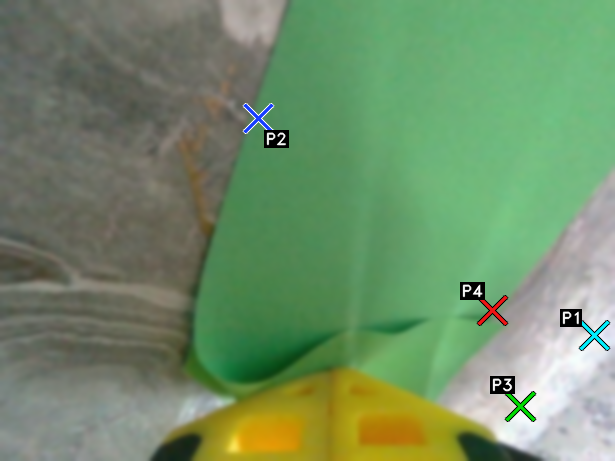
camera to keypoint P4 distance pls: Keypoint P4 has a depth from the camera of 12.7 centimetres.
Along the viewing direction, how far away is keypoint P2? The range from the camera to keypoint P2 is 4.6 centimetres.
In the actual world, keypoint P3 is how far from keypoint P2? Keypoint P3 and keypoint P2 are 32.3 centimetres apart.
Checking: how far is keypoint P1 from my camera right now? The camera's distance to keypoint P1 comes out to 29.7 centimetres.
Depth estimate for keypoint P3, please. The camera depth at keypoint P3 is 28.9 centimetres.
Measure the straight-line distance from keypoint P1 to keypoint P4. The distance of keypoint P1 from keypoint P4 is about 23.8 centimetres.
